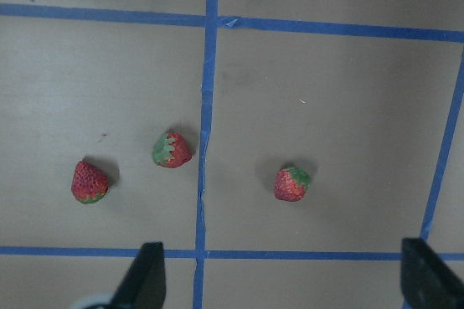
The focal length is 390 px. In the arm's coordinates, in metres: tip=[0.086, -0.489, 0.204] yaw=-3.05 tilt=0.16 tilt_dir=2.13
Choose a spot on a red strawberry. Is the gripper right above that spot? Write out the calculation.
Red strawberry: at (90, 181)
Spot straight below the gripper: (249, 117)
Gap right in the image ≈ -0.144 m
Gap up in the image ≈ -0.047 m
Image right, in the arm's axes = (cos(yaw), sin(yaw)) = (cos(-3.05), sin(-3.05)) = (-0.996, -0.091)
Image up, in the arm's axes = (-sin(yaw), cos(yaw)) = (0.091, -0.996)
Move = gap right × image right + gap up × image up = -0.144 × (-0.996, -0.091) + (-0.047) × (0.091, -0.996) = (0.139, 0.060) m
Goal = tip + move = (0.086, -0.489) + (0.139, 0.060) = (0.225, -0.429) m
Length of the move = √(0.139² + 0.060²) = 0.151 m
Lined up (within 0.02 m)? 0.151 ≥ 0.02, so no
